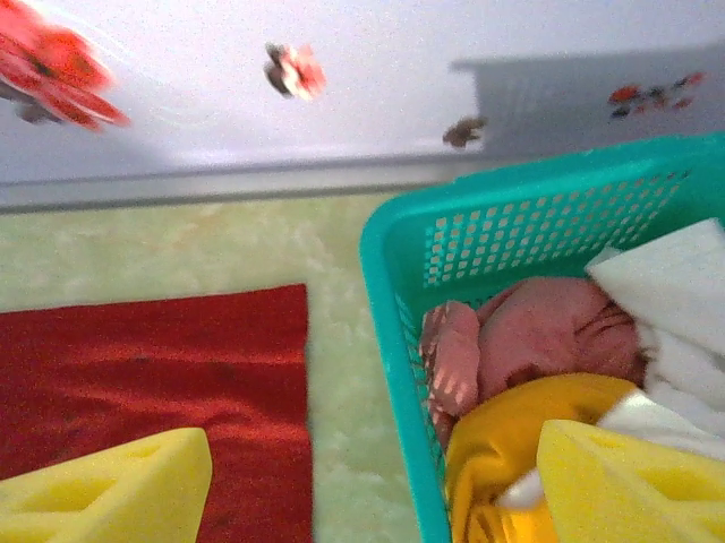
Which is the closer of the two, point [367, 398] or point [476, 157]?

point [367, 398]

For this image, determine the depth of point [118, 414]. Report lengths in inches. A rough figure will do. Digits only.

12

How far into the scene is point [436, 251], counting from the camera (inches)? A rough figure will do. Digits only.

11

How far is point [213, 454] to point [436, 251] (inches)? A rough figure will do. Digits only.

8

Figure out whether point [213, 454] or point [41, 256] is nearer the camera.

point [213, 454]

